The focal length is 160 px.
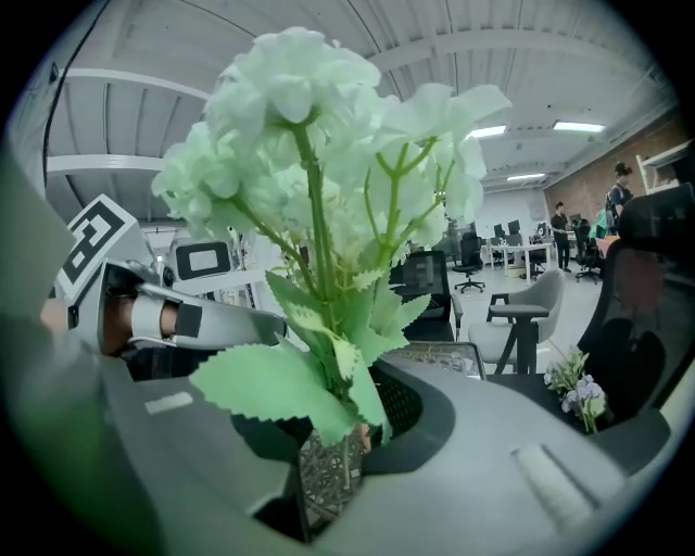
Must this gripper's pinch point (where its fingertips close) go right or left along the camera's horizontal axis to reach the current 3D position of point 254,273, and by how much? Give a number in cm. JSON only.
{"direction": "left", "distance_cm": 36.4}

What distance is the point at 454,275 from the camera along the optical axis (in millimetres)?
3650

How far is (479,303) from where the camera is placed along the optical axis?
206.4 centimetres

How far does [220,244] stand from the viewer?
2.105 feet

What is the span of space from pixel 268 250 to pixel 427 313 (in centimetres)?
127.8

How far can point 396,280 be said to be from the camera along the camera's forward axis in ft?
4.084

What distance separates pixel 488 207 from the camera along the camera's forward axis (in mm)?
3501

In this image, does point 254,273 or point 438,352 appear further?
point 254,273

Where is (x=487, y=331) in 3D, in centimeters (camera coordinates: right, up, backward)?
(84.1, -36.0, -78.7)

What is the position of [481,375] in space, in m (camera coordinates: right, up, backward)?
(0.351, -0.271, -0.318)

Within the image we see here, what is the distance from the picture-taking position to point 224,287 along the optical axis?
490 mm

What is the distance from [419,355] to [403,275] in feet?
2.604

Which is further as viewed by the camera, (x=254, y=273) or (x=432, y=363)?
(x=254, y=273)

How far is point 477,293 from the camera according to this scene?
8.040ft

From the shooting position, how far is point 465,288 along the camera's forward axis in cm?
289.8

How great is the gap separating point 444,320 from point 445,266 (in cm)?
39.5

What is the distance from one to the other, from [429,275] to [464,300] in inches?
72.69

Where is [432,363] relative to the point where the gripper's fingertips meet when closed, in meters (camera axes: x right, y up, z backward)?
(0.276, -0.236, -0.342)

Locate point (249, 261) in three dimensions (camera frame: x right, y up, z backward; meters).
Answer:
(-0.571, 0.064, -0.867)

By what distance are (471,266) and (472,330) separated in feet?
8.373

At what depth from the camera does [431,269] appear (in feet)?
3.706

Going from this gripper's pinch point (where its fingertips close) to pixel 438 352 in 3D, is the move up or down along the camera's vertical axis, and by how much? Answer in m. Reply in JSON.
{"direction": "down", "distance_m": 0.220}

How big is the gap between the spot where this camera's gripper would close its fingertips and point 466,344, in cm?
58.2

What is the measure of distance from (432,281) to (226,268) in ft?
4.124
